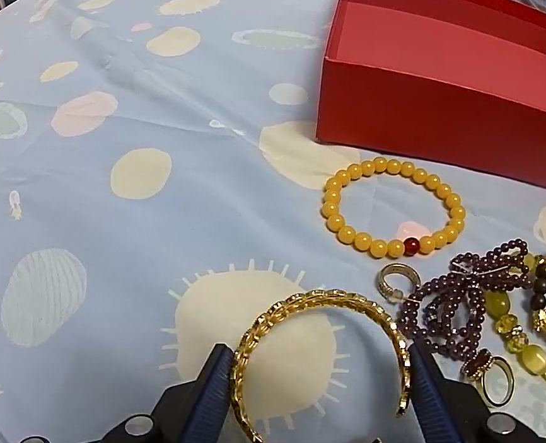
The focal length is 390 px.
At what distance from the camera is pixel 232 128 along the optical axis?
8.16 inches

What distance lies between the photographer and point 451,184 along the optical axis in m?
0.184

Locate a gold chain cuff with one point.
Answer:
[254,343]

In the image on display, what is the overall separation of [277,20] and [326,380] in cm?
29.2

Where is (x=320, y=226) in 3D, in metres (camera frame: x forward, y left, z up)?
(0.167, -0.021, -0.002)

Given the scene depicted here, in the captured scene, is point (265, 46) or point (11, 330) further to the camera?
point (265, 46)

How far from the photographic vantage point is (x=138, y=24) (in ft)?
1.018

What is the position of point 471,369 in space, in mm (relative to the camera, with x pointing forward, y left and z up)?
(123, -73, -55)

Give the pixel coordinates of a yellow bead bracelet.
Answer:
(371, 247)

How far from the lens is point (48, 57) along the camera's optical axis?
284 mm

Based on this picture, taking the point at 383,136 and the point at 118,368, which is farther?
the point at 383,136

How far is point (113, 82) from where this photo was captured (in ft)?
0.803

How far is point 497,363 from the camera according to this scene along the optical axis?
0.412 ft

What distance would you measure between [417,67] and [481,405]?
0.829 ft

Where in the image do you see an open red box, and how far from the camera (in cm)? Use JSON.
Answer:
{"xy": [475, 135], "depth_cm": 17.2}

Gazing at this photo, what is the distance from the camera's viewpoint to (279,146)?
0.653ft

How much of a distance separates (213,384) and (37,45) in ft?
1.234

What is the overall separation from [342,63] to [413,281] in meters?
0.099

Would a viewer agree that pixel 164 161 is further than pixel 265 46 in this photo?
No

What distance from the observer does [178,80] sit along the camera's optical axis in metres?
0.241
